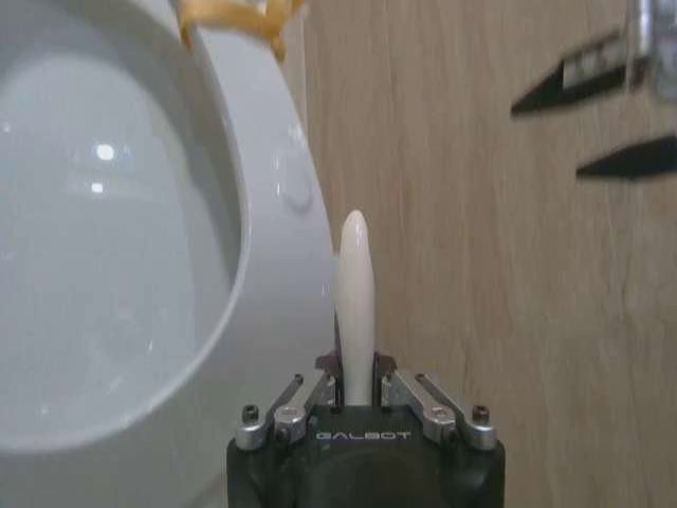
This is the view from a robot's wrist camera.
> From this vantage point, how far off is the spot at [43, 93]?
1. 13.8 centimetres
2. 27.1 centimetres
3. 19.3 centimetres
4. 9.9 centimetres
2
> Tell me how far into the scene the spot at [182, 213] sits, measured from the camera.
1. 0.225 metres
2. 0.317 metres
2
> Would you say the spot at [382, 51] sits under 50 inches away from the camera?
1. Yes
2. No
1
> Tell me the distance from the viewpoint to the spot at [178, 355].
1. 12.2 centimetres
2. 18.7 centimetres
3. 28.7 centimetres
3
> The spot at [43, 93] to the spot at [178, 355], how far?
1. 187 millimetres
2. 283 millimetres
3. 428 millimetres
1
